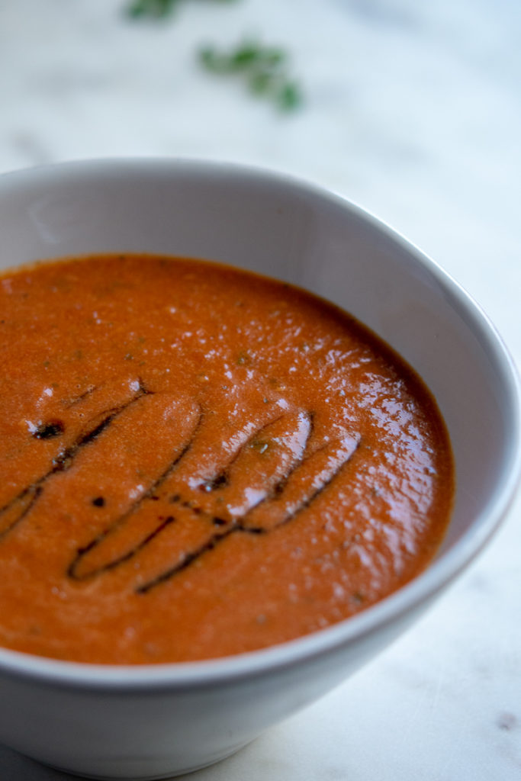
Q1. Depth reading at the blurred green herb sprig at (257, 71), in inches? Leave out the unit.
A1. 20.5

